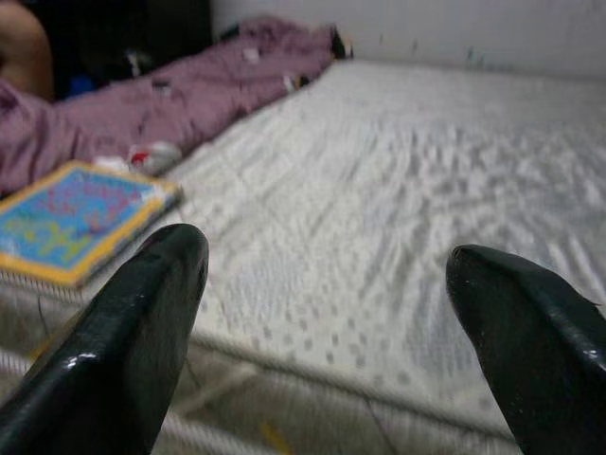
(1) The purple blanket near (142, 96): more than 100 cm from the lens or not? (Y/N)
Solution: N.
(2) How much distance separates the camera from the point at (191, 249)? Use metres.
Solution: 0.089
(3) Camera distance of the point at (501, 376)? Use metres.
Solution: 0.077
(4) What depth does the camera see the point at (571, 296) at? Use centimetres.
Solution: 6.7
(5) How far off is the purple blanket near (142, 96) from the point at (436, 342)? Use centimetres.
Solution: 78.0
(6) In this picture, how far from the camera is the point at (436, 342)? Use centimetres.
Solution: 29.5
